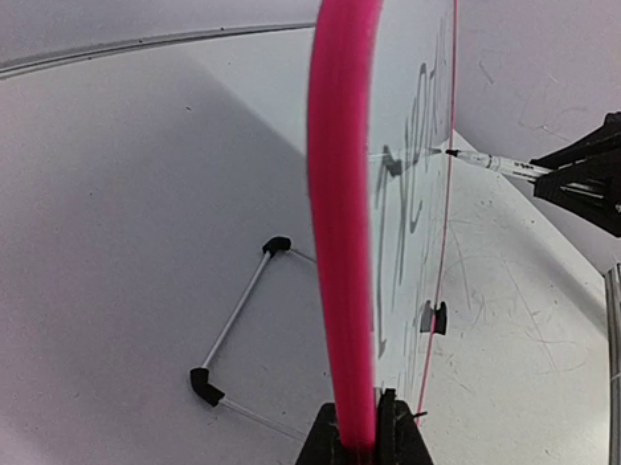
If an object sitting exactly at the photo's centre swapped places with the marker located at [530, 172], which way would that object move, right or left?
Right.

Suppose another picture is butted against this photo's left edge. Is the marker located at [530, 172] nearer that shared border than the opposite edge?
No.

